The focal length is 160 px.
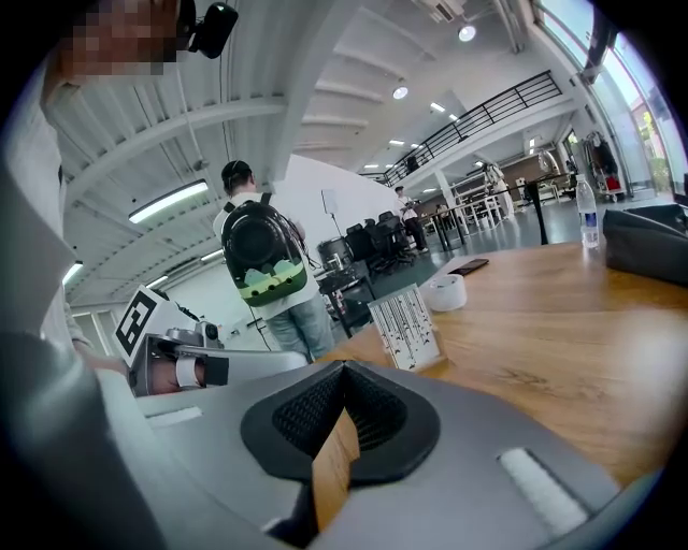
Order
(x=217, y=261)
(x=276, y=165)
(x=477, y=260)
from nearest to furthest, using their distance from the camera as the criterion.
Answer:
(x=477, y=260) → (x=276, y=165) → (x=217, y=261)

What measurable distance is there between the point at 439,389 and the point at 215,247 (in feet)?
16.426

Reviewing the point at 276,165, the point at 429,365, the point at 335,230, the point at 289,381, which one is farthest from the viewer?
the point at 335,230

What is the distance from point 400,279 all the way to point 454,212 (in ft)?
5.964

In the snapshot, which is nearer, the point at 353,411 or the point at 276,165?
the point at 353,411

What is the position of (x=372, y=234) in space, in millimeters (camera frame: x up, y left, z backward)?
(782, -501, -2883)

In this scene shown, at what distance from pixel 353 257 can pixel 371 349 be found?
2704mm

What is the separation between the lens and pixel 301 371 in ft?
0.280

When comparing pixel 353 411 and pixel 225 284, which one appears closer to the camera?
pixel 353 411

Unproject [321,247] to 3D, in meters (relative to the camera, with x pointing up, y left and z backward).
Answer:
(0.512, 0.393, -2.730)

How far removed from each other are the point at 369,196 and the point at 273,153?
8.020 feet

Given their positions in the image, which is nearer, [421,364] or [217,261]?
[421,364]

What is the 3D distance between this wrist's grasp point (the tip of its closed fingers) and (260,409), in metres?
0.063

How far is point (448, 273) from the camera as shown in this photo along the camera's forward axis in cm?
58.5

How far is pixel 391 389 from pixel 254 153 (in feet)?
9.189

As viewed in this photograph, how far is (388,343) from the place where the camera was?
25.4cm

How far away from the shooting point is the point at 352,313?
5.892ft

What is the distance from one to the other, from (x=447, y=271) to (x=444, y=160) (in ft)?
18.327

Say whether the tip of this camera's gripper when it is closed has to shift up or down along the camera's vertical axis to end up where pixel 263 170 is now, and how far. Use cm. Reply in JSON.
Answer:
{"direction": "up", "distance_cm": 183.1}

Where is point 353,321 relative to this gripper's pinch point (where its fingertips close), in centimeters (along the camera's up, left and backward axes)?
(-40.2, -9.1, -152.9)

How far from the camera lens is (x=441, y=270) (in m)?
0.668

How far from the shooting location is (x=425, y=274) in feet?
6.913

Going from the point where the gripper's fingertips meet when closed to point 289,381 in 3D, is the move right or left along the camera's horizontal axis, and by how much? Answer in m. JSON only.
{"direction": "left", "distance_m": 0.021}

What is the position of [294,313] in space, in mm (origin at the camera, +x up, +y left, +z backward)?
(-201, 287, -882)

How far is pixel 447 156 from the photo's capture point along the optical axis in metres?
3.790

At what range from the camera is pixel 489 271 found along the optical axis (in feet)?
1.466

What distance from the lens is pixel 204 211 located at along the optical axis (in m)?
2.299
